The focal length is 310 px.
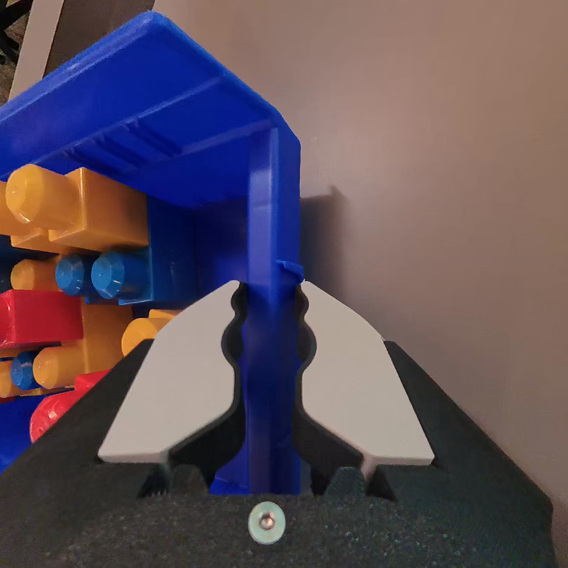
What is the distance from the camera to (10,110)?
13.6 cm

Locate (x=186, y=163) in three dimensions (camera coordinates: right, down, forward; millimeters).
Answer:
(-51, -62, 166)

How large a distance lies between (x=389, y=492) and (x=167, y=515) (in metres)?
0.040

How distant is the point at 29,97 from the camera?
0.425 ft

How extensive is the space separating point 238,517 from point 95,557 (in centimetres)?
2.1

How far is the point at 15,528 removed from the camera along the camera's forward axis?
0.150 ft

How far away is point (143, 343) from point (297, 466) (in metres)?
0.097

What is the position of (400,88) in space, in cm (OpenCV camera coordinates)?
(5.7, -9.5, 16.5)

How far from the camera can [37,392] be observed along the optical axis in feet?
0.722

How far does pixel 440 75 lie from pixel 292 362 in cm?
15.1

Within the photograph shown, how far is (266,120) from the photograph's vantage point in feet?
0.445

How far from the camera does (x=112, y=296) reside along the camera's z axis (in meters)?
0.167

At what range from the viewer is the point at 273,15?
203mm

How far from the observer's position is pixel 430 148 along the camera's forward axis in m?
0.156

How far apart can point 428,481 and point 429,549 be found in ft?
0.047

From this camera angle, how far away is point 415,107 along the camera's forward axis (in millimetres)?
161

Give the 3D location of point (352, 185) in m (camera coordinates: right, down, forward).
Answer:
(0.036, -0.051, 0.171)
